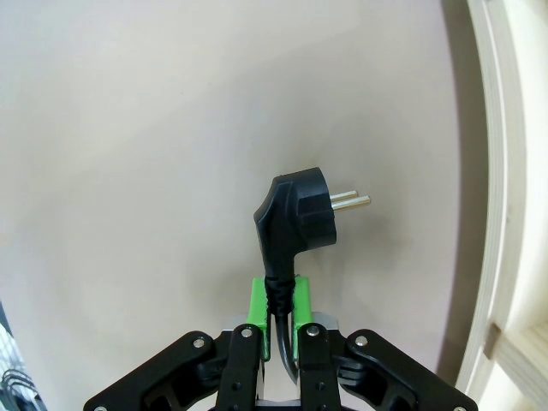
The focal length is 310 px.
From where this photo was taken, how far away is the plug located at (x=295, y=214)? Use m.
0.119
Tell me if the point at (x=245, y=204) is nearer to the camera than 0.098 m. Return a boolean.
false
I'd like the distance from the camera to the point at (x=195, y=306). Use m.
0.197
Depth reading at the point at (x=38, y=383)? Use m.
0.229
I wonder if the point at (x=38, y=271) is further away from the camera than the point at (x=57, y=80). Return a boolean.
true
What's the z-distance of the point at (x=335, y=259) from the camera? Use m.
0.186
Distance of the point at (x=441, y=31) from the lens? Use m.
0.156
